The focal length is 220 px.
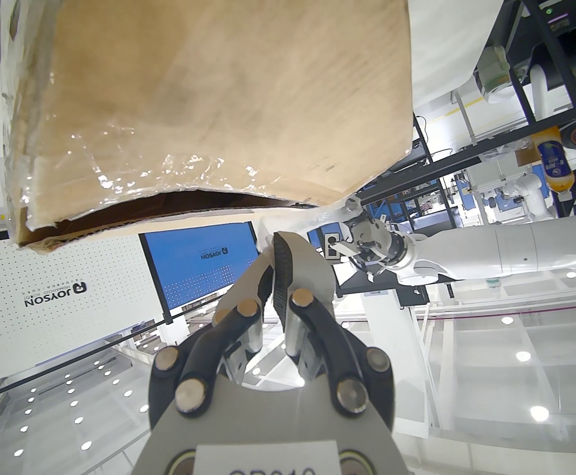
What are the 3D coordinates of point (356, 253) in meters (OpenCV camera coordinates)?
(0.133, 0.027, 0.375)

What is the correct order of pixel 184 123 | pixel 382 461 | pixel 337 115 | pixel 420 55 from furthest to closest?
pixel 420 55 > pixel 337 115 > pixel 184 123 > pixel 382 461

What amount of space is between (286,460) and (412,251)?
0.43m

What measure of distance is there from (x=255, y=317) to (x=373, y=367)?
0.04m

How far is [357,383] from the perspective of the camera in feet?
0.19

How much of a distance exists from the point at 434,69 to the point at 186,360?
0.56m

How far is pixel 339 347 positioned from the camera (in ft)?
0.23

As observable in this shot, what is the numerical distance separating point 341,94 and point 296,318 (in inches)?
3.70

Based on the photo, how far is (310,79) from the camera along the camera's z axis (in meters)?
0.07

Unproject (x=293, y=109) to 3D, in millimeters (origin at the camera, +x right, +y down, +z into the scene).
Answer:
(6, -52, 85)

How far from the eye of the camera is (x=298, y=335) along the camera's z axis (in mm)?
85

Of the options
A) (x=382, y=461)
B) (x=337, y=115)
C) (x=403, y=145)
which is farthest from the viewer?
(x=403, y=145)

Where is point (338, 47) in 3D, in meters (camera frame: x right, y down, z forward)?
(0.019, -0.061, 0.065)

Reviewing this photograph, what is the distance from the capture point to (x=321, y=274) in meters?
0.10

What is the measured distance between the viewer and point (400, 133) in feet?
0.53

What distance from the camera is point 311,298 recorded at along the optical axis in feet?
0.28

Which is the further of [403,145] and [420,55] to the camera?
[420,55]

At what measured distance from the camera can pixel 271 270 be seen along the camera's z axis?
10.8cm

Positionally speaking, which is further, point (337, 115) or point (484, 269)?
point (484, 269)

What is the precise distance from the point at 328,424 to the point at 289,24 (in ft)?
0.34

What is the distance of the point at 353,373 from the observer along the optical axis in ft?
0.20

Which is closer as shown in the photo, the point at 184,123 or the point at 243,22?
the point at 243,22

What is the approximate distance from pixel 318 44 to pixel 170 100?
0.05 m
